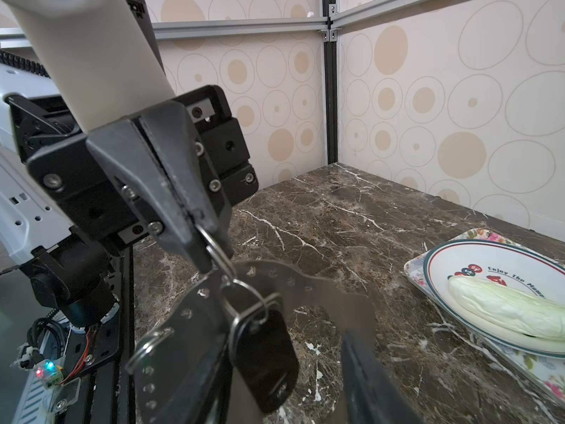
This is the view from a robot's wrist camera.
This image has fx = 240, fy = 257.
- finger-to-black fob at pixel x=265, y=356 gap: 0.020 meters
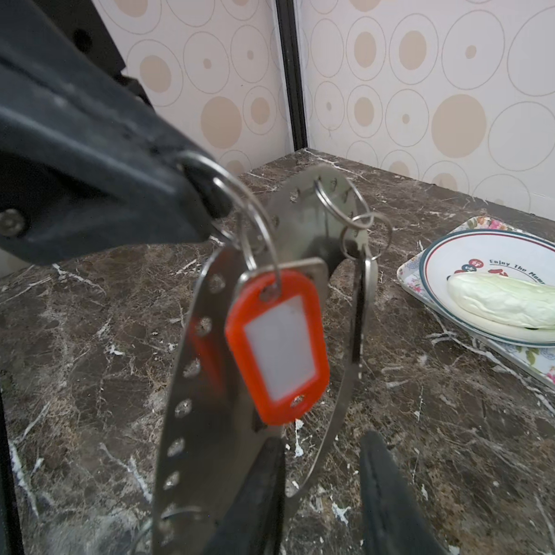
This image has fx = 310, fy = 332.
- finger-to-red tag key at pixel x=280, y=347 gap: 0.047 meters
